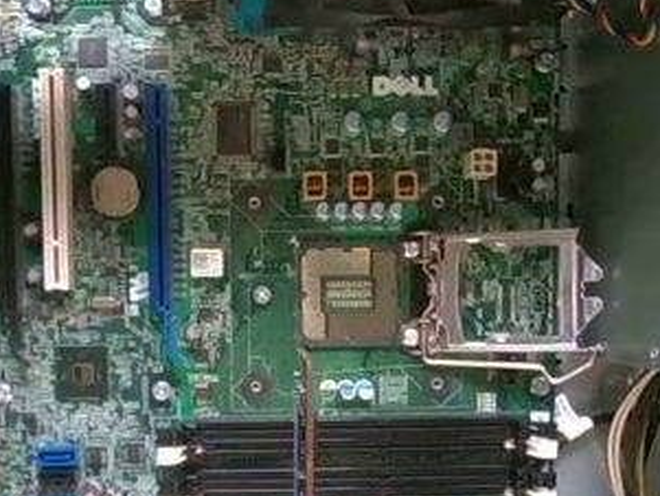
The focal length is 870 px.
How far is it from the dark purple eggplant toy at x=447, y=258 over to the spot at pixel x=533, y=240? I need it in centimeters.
I don't see any dark purple eggplant toy in this image.

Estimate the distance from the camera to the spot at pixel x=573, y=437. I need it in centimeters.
36.5 centimetres

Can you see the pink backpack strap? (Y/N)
N

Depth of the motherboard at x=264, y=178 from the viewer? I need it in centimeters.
35.7 centimetres

